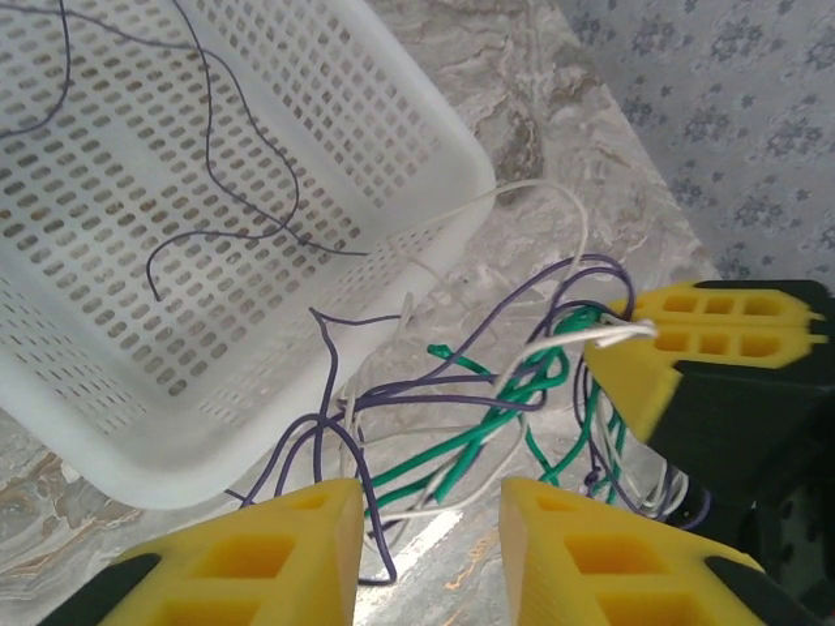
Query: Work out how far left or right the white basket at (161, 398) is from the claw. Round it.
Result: 16cm left.
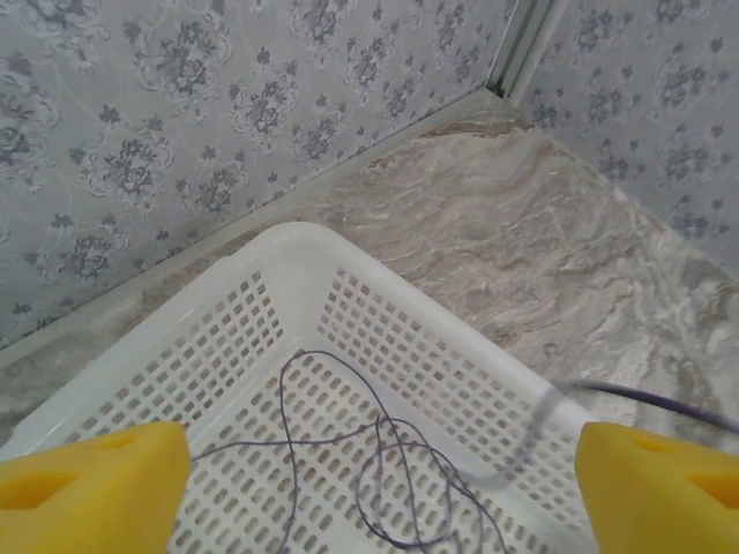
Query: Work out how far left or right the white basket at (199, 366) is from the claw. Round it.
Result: 12cm left.
